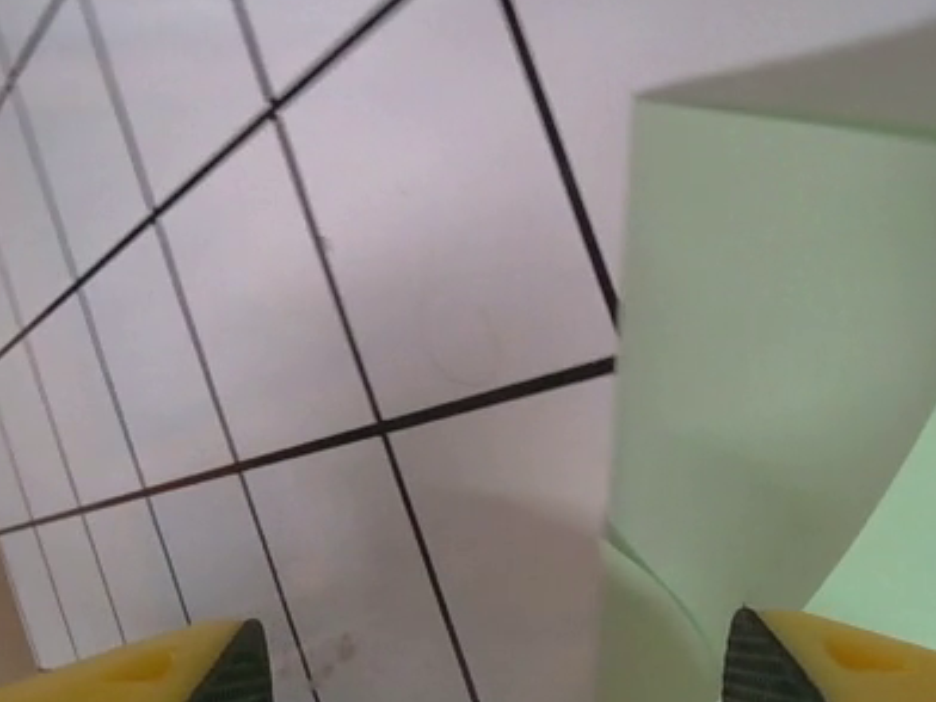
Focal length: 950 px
Does reaching the thin pale mint-green paper sheet at column 898, row 335 mean moving the hand left or right?
right

What is the projected distance from the fingertips to the thin pale mint-green paper sheet at column 898, row 335 along the approach direction in metres?
0.074

